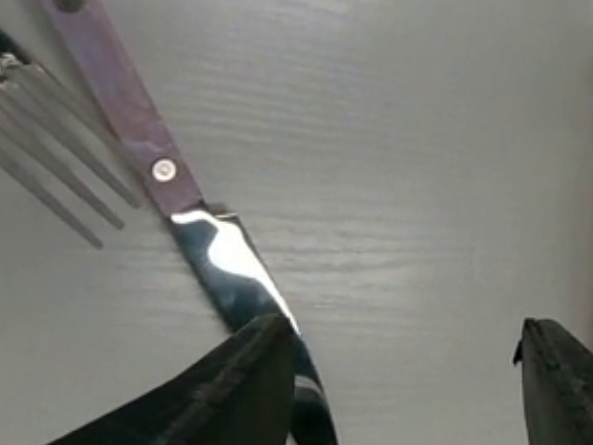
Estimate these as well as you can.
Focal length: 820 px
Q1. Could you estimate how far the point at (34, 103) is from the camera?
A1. roughly 206mm

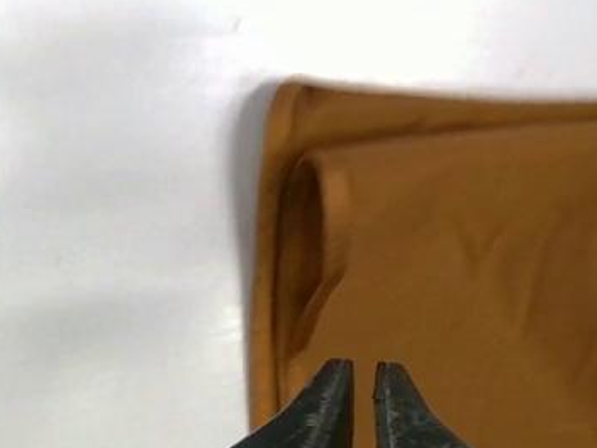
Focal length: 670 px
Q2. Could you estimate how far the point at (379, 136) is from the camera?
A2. roughly 234mm

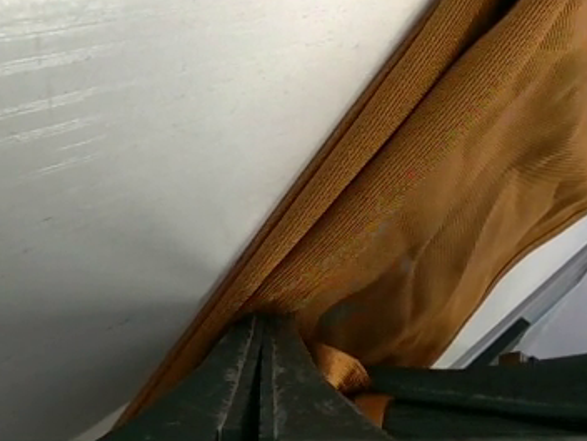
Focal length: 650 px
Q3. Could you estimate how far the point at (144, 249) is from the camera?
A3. roughly 104mm

